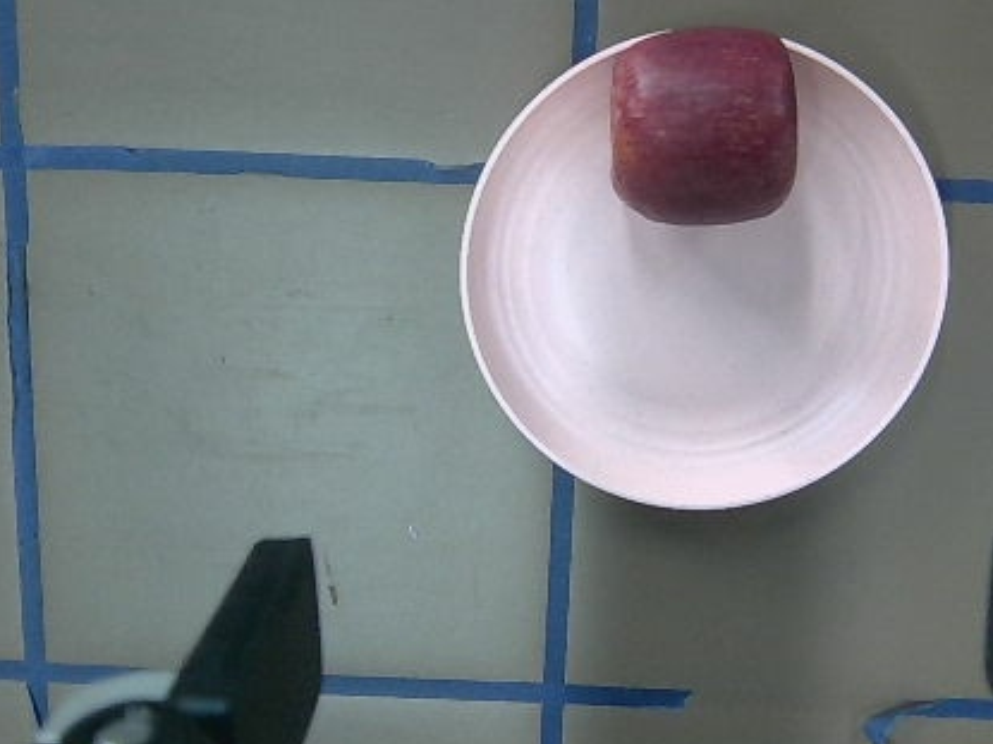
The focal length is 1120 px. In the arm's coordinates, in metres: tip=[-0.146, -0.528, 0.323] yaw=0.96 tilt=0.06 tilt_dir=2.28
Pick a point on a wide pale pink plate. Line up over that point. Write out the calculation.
Wide pale pink plate: at (697, 367)
Spot straight below the gripper: (604, 271)
Gap right in the picture: about 0.038 m
Gap up in the picture: about -0.043 m
Picture right, in the arm's axes = (cos(yaw), sin(yaw)) = (cos(0.96), sin(0.96)) = (0.574, 0.819)
Picture up, in the arm's axes = (-sin(yaw), cos(yaw)) = (-0.819, 0.574)
Move = gap right * picture right + gap up * picture up = 0.038 * (0.574, 0.819) + (-0.043) * (-0.819, 0.574) = (0.057, 0.006) m
Target = tip + move = (-0.146, -0.528) + (0.057, 0.006) = (-0.089, -0.522) m
Distance to move = sqrt(0.057^2 + 0.006^2) = 0.057 m
Lined up to begin with (within 0.02 m)? 0.057 >= 0.02, so no
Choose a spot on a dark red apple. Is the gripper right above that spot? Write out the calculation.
Dark red apple: at (702, 104)
Spot straight below the gripper: (604, 271)
Gap right in the picture: about 0.033 m
Gap up in the picture: about 0.067 m
Picture right, in the arm's axes = (cos(yaw), sin(yaw)) = (cos(0.96), sin(0.96)) = (0.574, 0.819)
Picture up, in the arm's axes = (-sin(yaw), cos(yaw)) = (-0.819, 0.574)
Move = gap right * picture right + gap up * picture up = 0.033 * (0.574, 0.819) + 0.067 * (-0.819, 0.574) = (-0.036, 0.065) m
Target = tip + move = (-0.146, -0.528) + (-0.036, 0.065) = (-0.182, -0.463) m
Distance to move = sqrt((-0.036)^2 + 0.065^2) = 0.074 m
Lined up (within 0.02 m)? 0.074 >= 0.02, so no
